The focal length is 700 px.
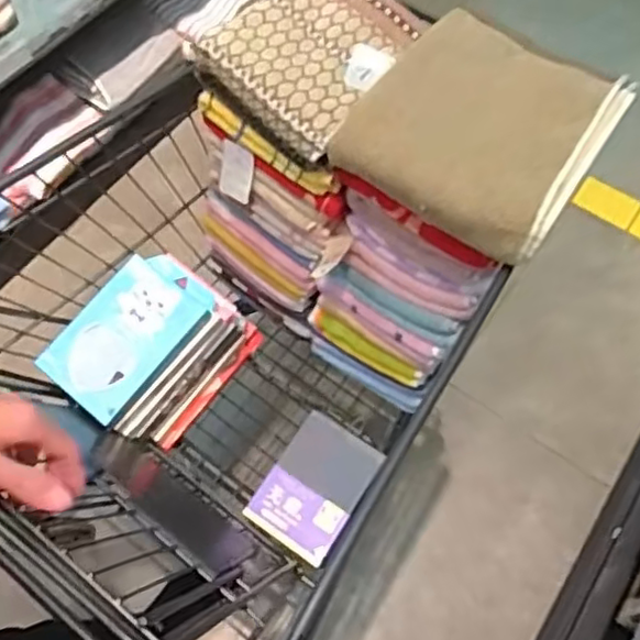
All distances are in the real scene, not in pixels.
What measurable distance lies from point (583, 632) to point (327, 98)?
0.934m

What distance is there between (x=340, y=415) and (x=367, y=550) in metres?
0.445

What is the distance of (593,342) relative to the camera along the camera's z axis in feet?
4.690

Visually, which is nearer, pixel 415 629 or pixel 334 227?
pixel 334 227

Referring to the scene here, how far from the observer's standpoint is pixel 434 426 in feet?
4.648

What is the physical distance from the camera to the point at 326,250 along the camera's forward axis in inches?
31.82

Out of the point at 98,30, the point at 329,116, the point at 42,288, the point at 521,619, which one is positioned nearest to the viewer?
the point at 329,116

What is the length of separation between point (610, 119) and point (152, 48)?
1078 millimetres

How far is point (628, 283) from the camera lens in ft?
5.242

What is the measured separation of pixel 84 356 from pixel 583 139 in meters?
0.577

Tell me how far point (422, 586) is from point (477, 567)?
0.348 feet

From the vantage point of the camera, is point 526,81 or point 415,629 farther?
point 415,629

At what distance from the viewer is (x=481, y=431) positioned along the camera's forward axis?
1.424m

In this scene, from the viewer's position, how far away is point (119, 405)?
0.785 metres

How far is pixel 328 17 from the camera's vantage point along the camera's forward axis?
28.82 inches

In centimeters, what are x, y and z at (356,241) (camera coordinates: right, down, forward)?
(4.0, -8.6, 77.1)

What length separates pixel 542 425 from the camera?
55.29 inches

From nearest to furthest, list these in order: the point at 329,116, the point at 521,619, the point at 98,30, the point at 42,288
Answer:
the point at 329,116, the point at 42,288, the point at 521,619, the point at 98,30

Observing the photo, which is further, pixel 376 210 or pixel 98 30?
pixel 98 30

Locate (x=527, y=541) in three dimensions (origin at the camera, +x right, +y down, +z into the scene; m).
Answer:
(0.377, 0.403, 1.308)

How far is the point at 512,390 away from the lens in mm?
1442

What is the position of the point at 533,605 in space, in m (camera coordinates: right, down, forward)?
(0.371, 0.495, 1.250)

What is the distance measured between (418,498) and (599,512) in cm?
32.5
